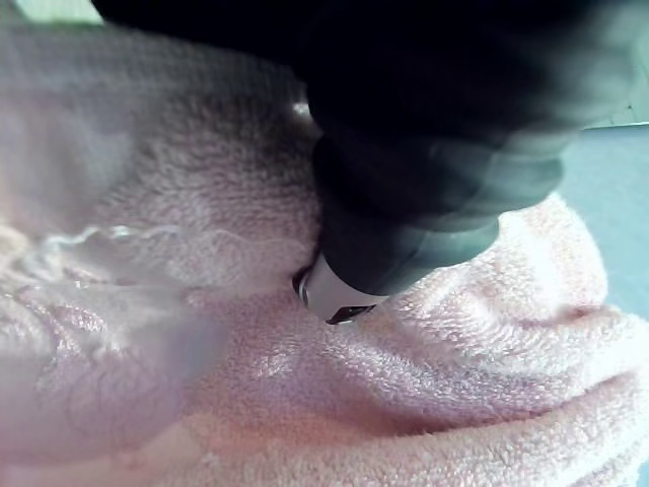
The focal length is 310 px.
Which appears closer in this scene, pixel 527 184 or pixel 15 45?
pixel 527 184

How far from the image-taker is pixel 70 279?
11.1 centimetres

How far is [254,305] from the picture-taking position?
112 millimetres

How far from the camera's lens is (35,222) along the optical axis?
0.351 ft

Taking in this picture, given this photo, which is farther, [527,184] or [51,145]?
[51,145]

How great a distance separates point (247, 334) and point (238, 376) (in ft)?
0.053

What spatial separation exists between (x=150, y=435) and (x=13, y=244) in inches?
3.27

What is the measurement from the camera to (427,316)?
9.6 cm

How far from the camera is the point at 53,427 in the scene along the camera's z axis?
10.6 centimetres

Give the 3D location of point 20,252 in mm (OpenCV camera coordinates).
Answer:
(-110, 0, 107)

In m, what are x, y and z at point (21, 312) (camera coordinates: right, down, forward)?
(-0.109, 0.021, 0.106)

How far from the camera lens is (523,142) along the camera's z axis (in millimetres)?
57

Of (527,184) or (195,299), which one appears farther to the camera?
(195,299)

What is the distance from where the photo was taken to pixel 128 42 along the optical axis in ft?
0.303

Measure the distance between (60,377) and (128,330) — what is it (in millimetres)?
27

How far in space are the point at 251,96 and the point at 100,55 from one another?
0.162 feet

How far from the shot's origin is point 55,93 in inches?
3.94

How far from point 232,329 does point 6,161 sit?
95 mm

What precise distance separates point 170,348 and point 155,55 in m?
0.099

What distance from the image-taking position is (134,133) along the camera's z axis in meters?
0.097

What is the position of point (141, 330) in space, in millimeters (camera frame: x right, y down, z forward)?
(-72, 29, 115)
